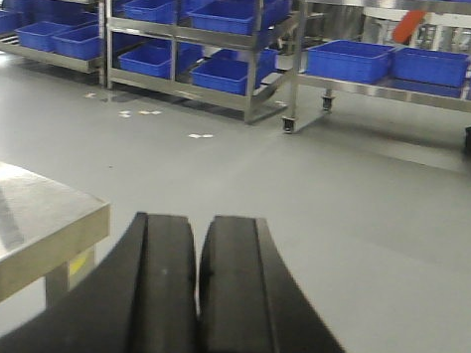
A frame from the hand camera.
Operator: will need to grip the blue crate near (413, 64), how wide is it
(Unit: m) A rough figure will do.
Robot: 0.2 meters.
Operator: From where this photo was taken, how far away is the blue crate near (413, 64)? (Unit: m) A rough figure will do.
Robot: 2.9 meters.
